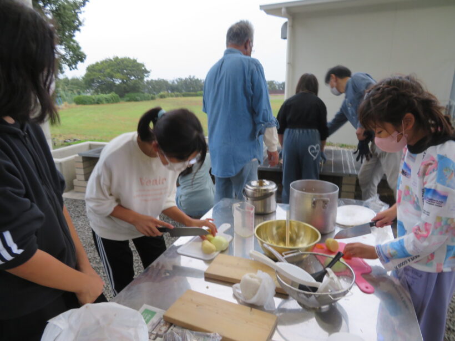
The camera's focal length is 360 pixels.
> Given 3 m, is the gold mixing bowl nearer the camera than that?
yes
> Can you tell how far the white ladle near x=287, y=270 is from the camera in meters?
Looks like 1.12 m.
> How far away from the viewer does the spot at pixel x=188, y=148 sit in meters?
Roughly 1.36 m from the viewpoint.
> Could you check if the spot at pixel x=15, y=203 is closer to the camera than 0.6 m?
no
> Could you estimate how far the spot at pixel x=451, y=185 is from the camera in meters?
The depth is 1.11 m.
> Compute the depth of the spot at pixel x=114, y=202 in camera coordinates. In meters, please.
Maybe 1.54 m.
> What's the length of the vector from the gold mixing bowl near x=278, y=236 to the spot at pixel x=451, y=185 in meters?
The distance is about 0.63 m.
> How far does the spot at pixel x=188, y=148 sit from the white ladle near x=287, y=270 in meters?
Close to 0.57 m.
